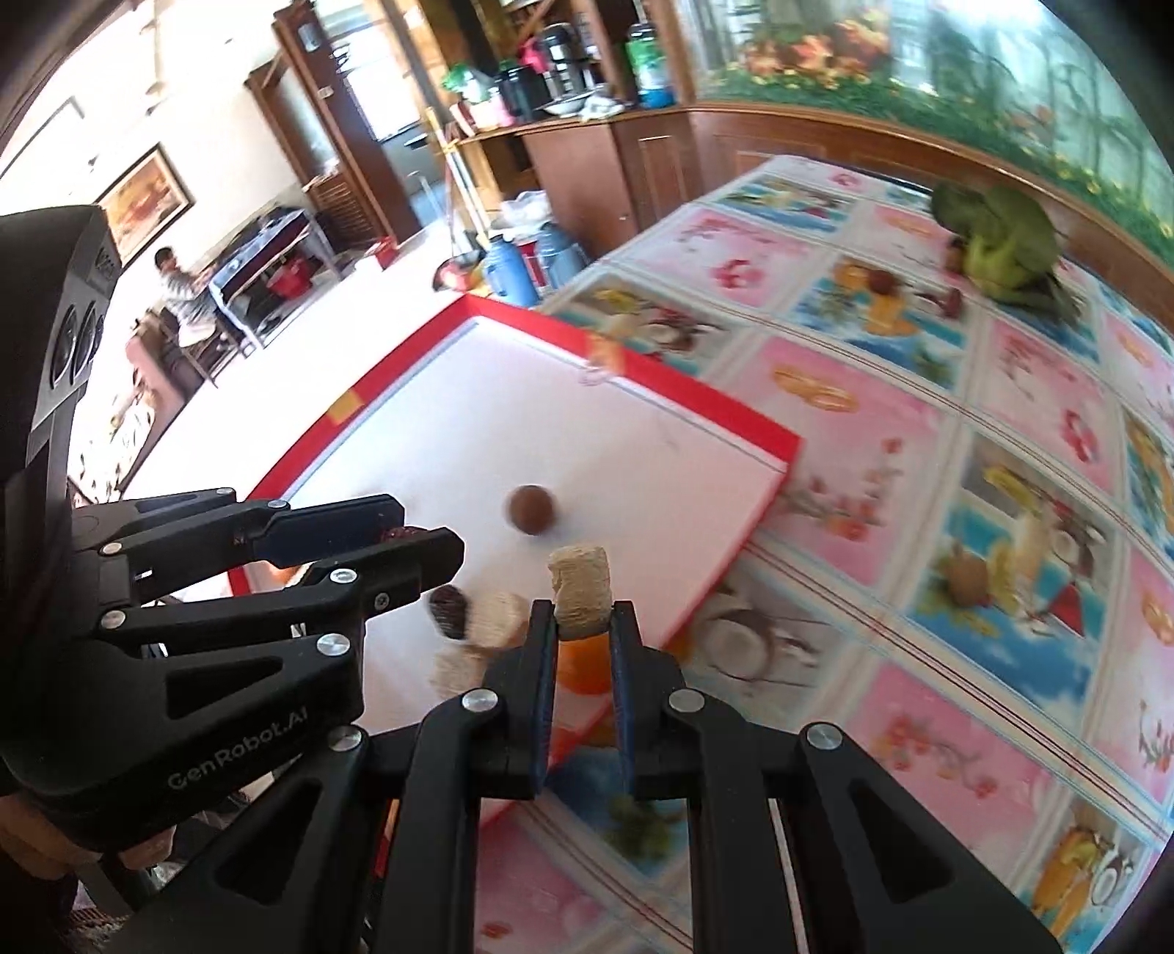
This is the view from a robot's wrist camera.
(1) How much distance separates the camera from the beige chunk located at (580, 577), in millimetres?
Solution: 114 millimetres from the camera.
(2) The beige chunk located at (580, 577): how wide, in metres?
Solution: It measures about 0.014 metres.
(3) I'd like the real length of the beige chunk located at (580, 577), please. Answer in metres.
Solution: That's around 0.024 metres.
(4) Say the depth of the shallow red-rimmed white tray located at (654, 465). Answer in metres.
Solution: That's 0.222 metres.
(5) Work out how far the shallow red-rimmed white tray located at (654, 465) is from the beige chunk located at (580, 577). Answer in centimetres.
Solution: ~11.9 centimetres
